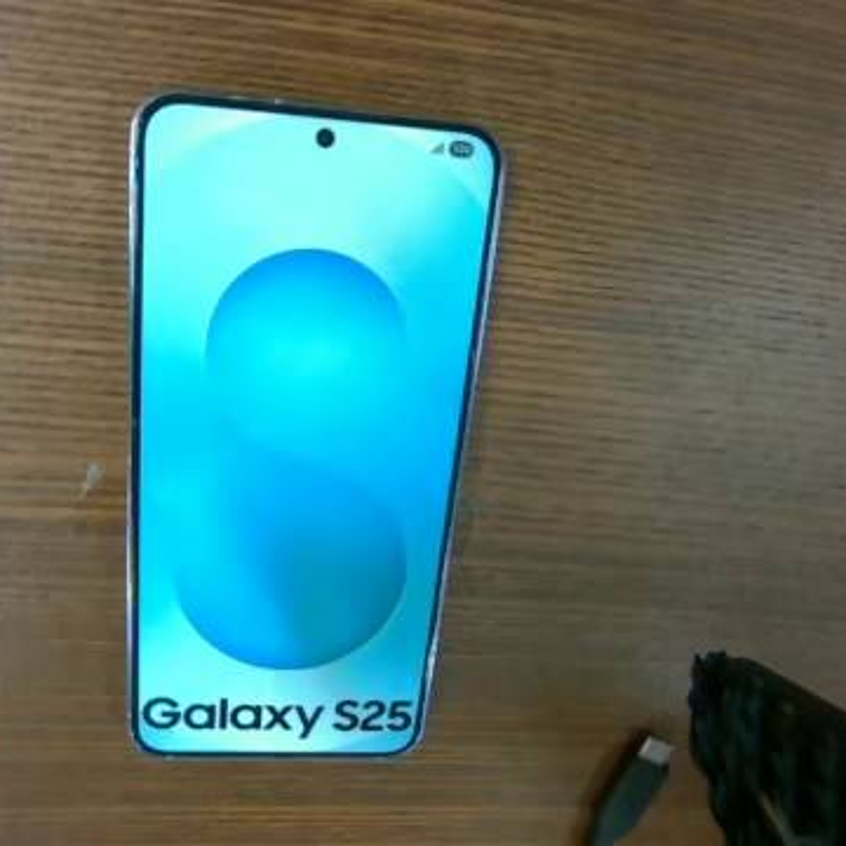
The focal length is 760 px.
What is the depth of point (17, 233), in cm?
14.8
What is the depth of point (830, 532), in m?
0.196
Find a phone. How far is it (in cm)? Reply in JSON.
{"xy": [316, 210], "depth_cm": 14.6}
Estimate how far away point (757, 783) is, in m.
0.085
